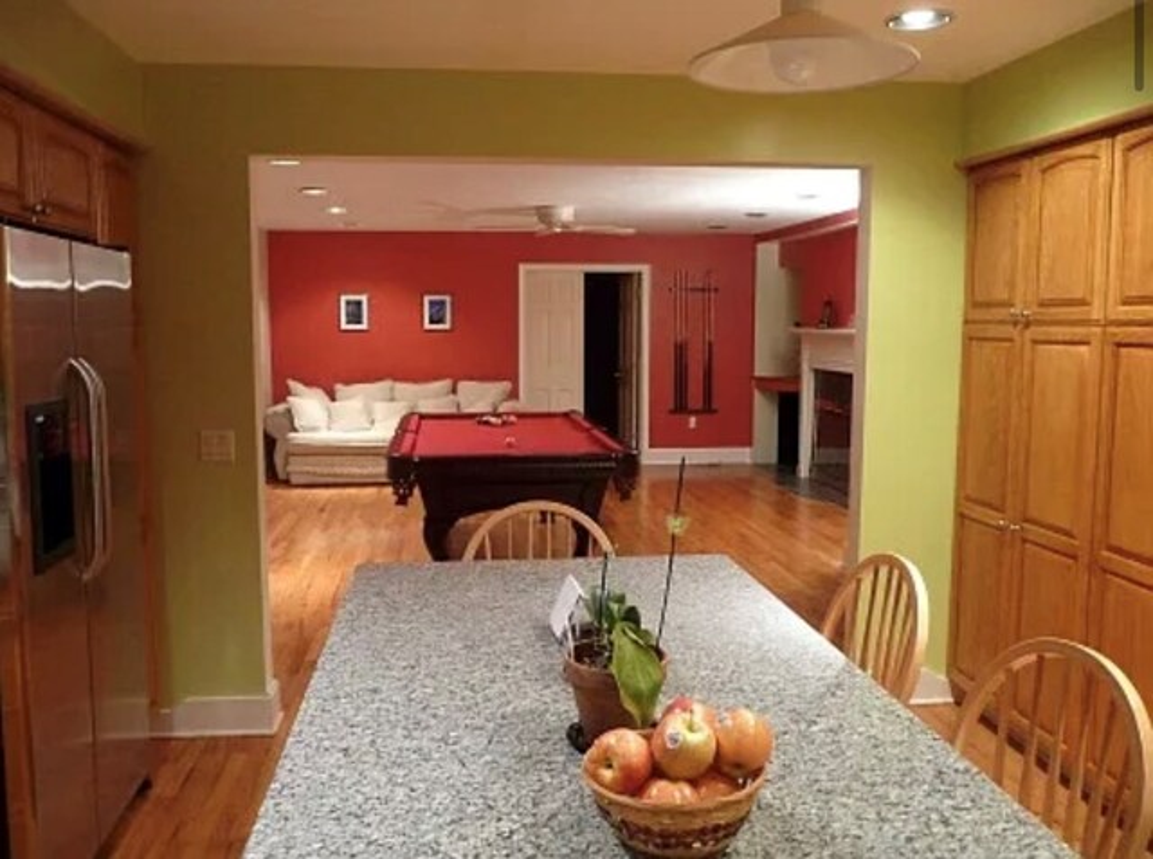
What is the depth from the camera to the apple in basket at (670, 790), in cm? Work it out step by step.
Edge pixels: (640, 794), (699, 796)
True size parallel to the image plane ≈ 6.3 cm
Size in the image = sqrt((699 - 640)^2 + (796 - 794)^2) = 59 px
Focal length ≈ 1050 px
Distance = focal length * true size / size in the image = 1050 * 6.3 / 59 = 112.1 cm
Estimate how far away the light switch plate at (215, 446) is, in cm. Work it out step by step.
Edge pixels: (199, 446), (236, 446)
True size parallel to the image plane ≈ 13.2 cm
Size in the image = 236 - 199 = 37 px
Distance = focal length * true size / size in the image = 1050 * 13.2 / 37 = 374.6 cm
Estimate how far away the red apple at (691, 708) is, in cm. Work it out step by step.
Edge pixels: (662, 709), (717, 712)
True size parallel to the image plane ≈ 6.3 cm
Size in the image = sqrt((717 - 662)^2 + (712 - 709)^2) = 55 px
Distance = focal length * true size / size in the image = 1050 * 6.3 / 55 = 120.3 cm
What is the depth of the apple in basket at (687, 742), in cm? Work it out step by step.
Edge pixels: (691, 705), (691, 780)
True size parallel to the image plane ≈ 8.2 cm
Size in the image = 780 - 705 = 75 px
Distance = focal length * true size / size in the image = 1050 * 8.2 / 75 = 114.8 cm
